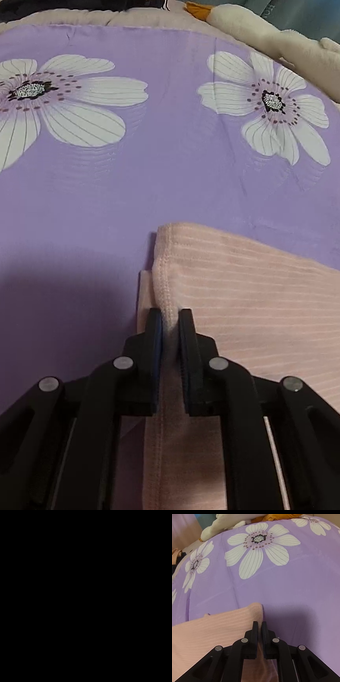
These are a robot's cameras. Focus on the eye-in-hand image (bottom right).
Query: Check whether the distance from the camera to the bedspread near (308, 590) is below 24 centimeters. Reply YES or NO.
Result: YES
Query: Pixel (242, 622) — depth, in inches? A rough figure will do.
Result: 5 inches.
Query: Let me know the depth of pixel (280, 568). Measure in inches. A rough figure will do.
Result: About 6 inches from the camera.
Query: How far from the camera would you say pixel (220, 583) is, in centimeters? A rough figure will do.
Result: 19 centimeters.
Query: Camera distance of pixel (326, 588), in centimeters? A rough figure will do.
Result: 11 centimeters, roughly.
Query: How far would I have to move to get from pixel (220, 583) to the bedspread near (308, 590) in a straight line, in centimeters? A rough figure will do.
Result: About 19 centimeters.
